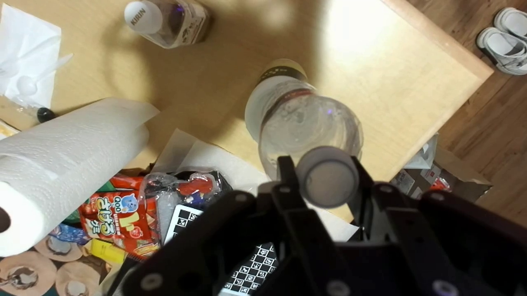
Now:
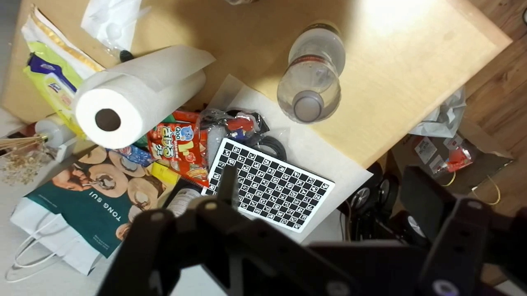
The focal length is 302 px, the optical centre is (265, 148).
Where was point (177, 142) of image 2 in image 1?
[117, 215]
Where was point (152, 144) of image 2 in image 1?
[86, 221]
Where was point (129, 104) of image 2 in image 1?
[18, 195]
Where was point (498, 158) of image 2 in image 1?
[478, 186]
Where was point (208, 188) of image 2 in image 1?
hidden
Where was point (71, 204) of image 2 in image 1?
out of view
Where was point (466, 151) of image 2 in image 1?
[444, 180]
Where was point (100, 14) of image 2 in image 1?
[7, 66]
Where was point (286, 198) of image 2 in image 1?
[261, 267]
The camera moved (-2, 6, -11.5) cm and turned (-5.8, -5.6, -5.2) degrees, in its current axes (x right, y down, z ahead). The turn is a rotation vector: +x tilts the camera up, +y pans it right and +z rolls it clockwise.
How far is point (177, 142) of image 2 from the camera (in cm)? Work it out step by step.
Match in image 1: (117, 215)
Lens distortion: small
Without the rotation = (117, 215) rotated by (5.8, 5.6, 5.2) degrees = (150, 170)
Shift in y = 170 − 142 = 28 px
Pixels from centre = 170 − 148 = 22 px
Depth = (focal length × move down − pixels from centre × move ahead) / shift = (302 × 6 − 22 × (-11.5)) / 28 = (1812 − (-253)) / 28 = 2065 / 28 = 73.8 cm
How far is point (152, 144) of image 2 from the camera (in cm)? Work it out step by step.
Match in image 1: (86, 221)
Lens distortion: small
Without the rotation = (86, 221) rotated by (5.8, 5.6, 5.2) degrees = (122, 172)
Shift in x = 122 − 152 = -30 px
Pixels from centre = 122 − 265 = -143 px
Depth = (focal length × move right − pixels from centre × move ahead) / shift = (302 × (-2) − (-143) × (-11.5)) / (-30) = (-604 − 1644.5) / (-30) = -2248.5 / (-30) = 75.0 cm
